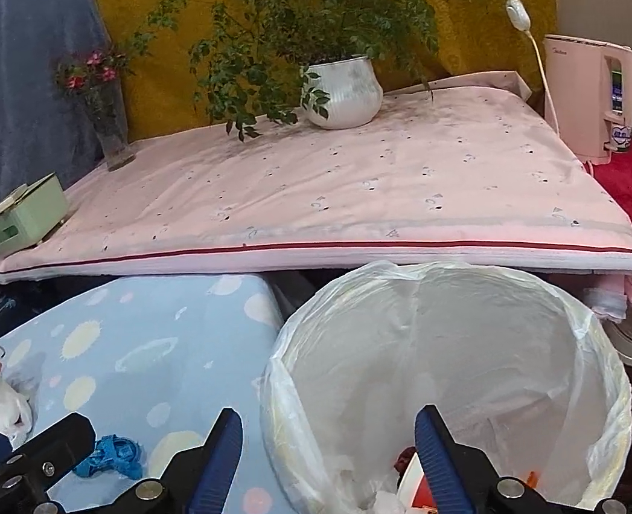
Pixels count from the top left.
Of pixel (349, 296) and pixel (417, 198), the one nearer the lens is pixel (349, 296).
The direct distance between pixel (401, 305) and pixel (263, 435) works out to 7 in.
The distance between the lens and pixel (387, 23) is 20 in.
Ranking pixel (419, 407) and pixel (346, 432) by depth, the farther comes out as pixel (419, 407).
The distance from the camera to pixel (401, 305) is 13 in.
